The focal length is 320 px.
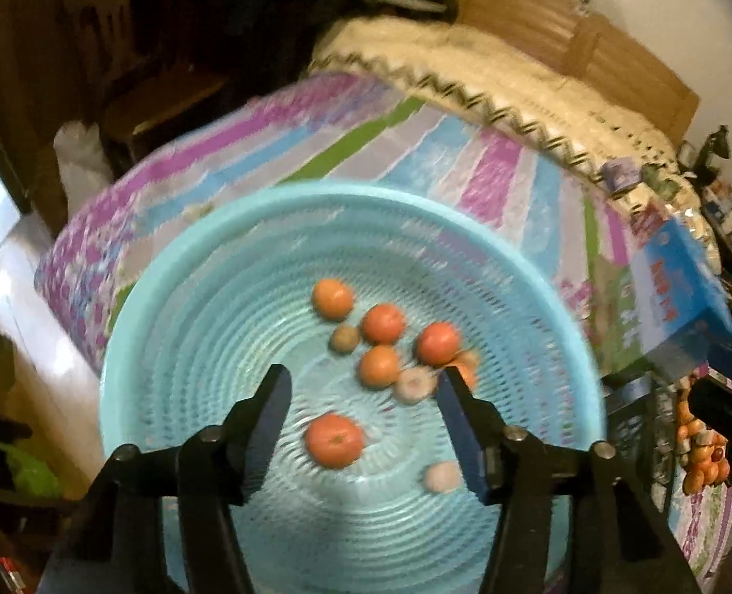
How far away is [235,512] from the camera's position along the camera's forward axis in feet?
0.58

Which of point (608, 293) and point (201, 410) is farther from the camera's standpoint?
point (608, 293)

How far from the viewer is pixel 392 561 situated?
0.18 m

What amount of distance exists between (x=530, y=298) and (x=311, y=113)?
0.53 m

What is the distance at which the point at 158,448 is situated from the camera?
0.15m

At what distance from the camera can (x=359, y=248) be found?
11.92 inches

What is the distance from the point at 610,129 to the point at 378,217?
1171 millimetres

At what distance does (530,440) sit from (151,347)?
0.681ft

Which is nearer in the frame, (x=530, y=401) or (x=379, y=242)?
(x=530, y=401)

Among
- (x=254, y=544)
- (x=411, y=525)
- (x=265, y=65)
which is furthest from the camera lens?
(x=265, y=65)

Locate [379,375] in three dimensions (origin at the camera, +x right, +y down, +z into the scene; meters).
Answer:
(0.011, 0.067, 0.263)

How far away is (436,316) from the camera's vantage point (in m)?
0.33

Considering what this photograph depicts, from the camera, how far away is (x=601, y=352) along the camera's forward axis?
1.059 feet

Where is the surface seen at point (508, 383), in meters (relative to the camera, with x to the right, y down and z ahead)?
(0.136, 0.083, 0.274)

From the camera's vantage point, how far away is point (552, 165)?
2.013 feet

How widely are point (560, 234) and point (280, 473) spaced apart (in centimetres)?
53.7

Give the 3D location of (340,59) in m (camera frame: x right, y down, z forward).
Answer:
(-0.071, -0.655, 0.699)

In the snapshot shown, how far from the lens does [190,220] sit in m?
0.34

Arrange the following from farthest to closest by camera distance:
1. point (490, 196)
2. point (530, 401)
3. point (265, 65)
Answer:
1. point (265, 65)
2. point (490, 196)
3. point (530, 401)

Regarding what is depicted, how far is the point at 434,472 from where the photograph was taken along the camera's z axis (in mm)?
227

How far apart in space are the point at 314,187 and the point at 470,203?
29.6 centimetres

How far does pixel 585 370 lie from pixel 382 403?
0.18 meters
